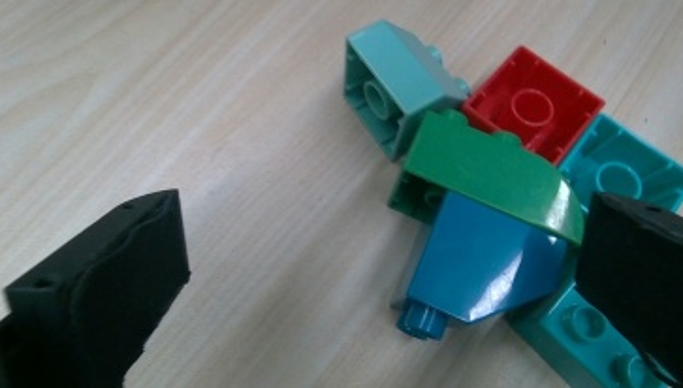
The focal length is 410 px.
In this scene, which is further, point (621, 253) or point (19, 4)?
point (19, 4)

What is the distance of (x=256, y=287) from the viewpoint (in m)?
0.126

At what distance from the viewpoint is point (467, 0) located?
0.165m

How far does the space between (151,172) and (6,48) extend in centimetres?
8.2

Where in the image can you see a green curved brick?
[495,172]

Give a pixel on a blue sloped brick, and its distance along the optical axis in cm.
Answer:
(482, 264), 9.8 cm

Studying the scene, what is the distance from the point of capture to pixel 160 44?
0.156m

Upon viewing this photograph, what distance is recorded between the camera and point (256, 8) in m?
0.162

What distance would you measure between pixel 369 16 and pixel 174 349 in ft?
0.452

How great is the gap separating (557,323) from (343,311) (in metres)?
0.058

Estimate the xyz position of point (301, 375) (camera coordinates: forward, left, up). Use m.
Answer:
(0.118, 0.011, -0.052)

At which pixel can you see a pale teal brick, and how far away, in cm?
(394, 87), 11.4 cm

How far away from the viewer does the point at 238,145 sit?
0.466ft

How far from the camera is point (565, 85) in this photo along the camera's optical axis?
0.126 m

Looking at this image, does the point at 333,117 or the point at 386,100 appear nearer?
the point at 386,100

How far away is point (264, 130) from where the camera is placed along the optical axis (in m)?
0.144

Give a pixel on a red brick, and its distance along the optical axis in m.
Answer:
(535, 104), 0.127 m

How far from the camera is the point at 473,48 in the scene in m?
0.157

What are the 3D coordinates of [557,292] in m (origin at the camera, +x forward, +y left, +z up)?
(0.107, -0.057, -0.026)

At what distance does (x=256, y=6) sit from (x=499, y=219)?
12.6cm

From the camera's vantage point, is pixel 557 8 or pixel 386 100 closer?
pixel 386 100
